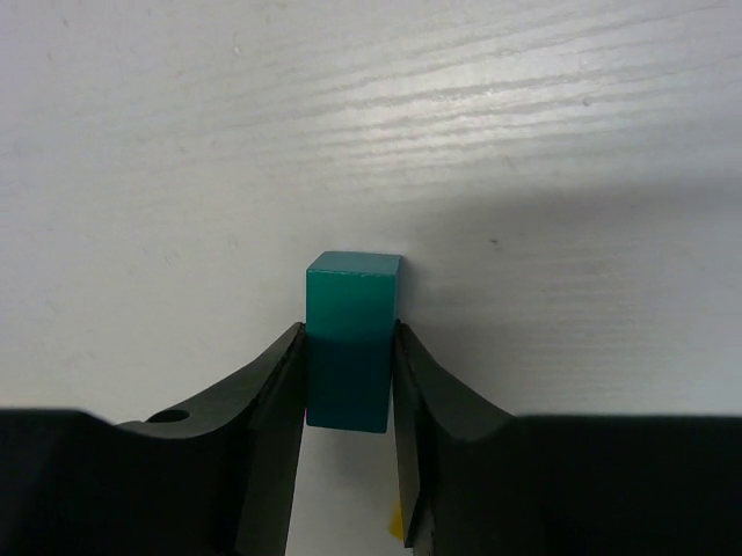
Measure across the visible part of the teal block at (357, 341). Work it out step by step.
Physical span ~ 2.5 cm
Edges: (307, 337), (391, 344)
Apparent span = sqrt((391 - 307)**2 + (344 - 337)**2) = 84 px
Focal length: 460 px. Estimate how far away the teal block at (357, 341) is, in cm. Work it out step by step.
Distance = focal length * physical span / apparent span = 460 * 2.5 / 84 = 13.7 cm
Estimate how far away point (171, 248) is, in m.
0.17
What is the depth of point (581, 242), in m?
0.14
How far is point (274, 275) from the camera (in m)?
0.16
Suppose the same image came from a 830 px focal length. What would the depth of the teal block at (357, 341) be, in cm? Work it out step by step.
Distance = focal length * physical span / apparent span = 830 * 2.5 / 84 = 24.7 cm
